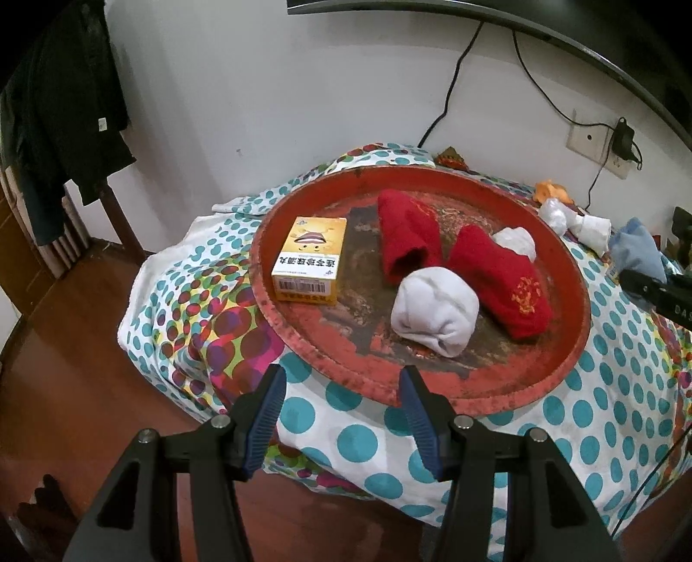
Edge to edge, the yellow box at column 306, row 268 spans 50mm.
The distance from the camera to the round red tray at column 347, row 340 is 193mm.
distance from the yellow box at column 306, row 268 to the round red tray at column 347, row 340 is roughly 63mm
